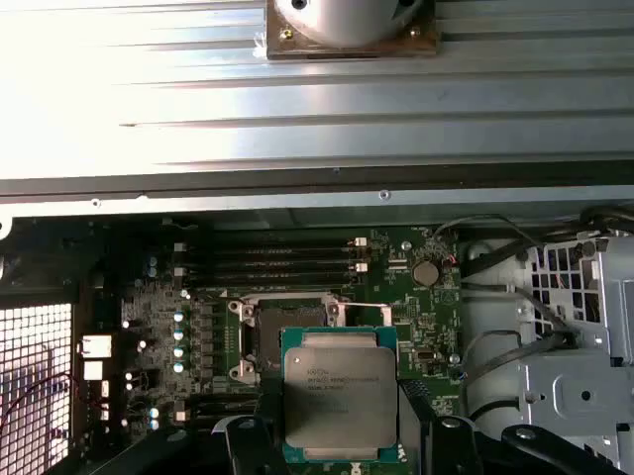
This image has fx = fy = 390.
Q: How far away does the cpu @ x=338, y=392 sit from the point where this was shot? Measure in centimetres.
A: approx. 14.6 cm
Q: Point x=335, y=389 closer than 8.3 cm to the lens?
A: no
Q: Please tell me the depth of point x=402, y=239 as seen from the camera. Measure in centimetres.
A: approx. 33.1 cm
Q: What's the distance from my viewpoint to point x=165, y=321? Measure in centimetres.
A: approx. 32.8 cm
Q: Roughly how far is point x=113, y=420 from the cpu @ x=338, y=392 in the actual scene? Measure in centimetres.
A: approx. 25.5 cm
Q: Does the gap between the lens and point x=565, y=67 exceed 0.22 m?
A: yes
